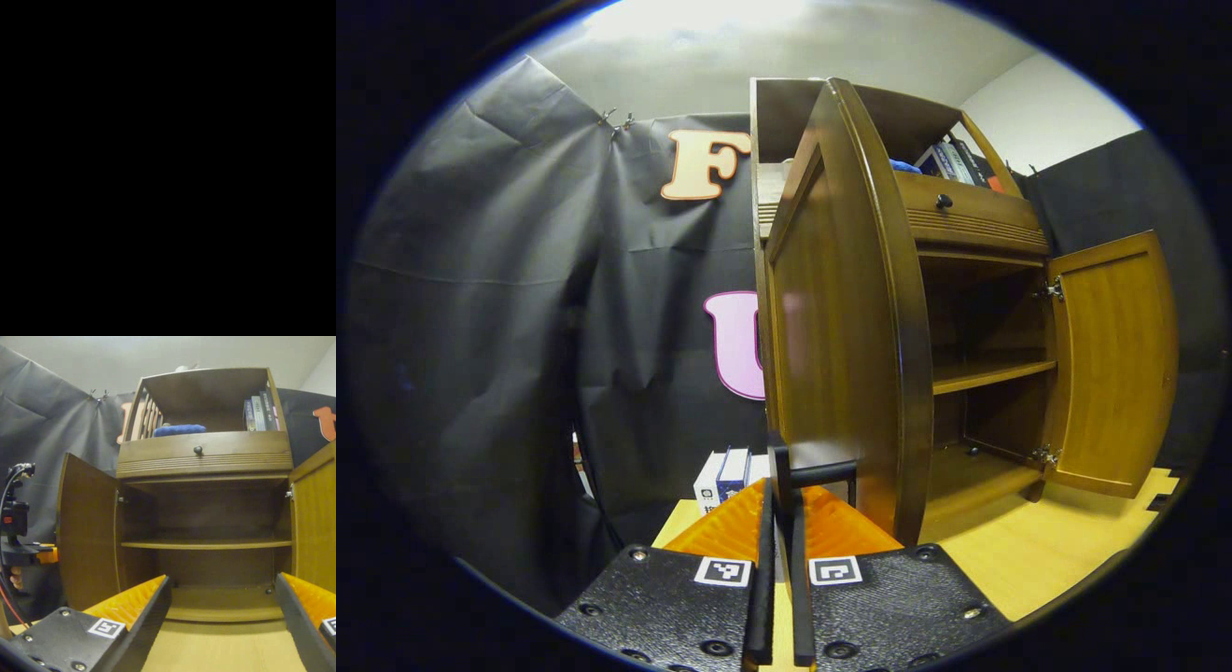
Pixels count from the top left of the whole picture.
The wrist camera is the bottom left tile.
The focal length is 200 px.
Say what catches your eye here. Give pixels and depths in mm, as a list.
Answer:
- shoe cabinet (204, 455): 565 mm

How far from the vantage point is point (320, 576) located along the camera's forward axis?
0.990 ft

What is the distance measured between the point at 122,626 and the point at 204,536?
85.8cm

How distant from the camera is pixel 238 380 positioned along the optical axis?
2.333 feet

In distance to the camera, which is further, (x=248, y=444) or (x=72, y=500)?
(x=248, y=444)

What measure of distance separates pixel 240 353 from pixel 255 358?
0.21 meters

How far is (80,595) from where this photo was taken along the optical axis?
0.40 metres

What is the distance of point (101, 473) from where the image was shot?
0.56 m

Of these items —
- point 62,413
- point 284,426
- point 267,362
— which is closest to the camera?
point 284,426

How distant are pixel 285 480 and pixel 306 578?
349 mm

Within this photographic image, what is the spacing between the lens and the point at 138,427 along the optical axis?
81.4cm

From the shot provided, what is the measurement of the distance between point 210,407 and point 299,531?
876 millimetres

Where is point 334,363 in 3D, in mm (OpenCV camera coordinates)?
(1572, -1712, 989)

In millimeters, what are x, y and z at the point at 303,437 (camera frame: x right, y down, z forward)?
(721, -426, 838)

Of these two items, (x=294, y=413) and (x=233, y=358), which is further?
(x=233, y=358)

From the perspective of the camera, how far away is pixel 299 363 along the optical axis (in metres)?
1.46

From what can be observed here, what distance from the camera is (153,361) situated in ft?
5.71

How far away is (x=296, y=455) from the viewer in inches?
33.17
